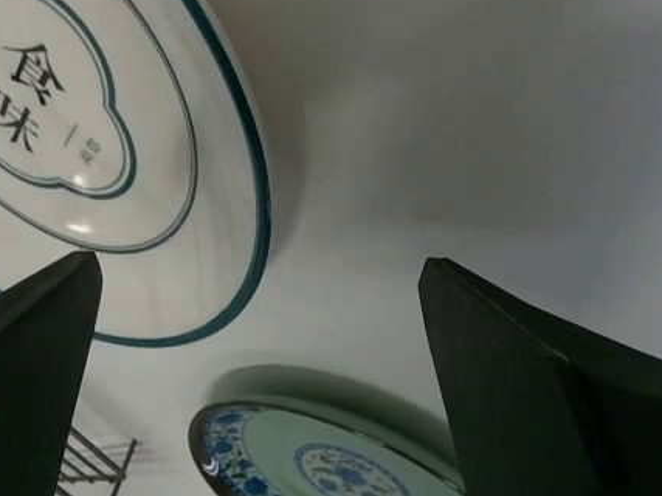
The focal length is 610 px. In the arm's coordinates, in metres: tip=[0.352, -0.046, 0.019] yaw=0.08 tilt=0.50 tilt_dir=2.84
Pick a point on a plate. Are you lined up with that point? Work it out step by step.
Plate: at (309, 481)
Going straight down, the gripper lands at: (310, 192)
Offset right in the image ≈ 0.007 m
Offset up in the image ≈ -0.175 m
Image right, in the arm's axes = (cos(yaw), sin(yaw)) = (cos(0.08), sin(0.08)) = (0.997, 0.080)
Image up, in the arm's axes = (-sin(yaw), cos(yaw)) = (-0.080, 0.997)
Move = offset right × image right + offset up × image up = 0.007 × (0.997, 0.080) + (-0.175) × (-0.080, 0.997) = (0.021, -0.174) m
New position = tip + move = (0.352, -0.046) + (0.021, -0.174) = (0.373, -0.220) m
Distance to move = √(0.021² + (-0.174)²) = 0.175 m
Lined up (within 0.02 m)? 0.175 ≥ 0.02, so no
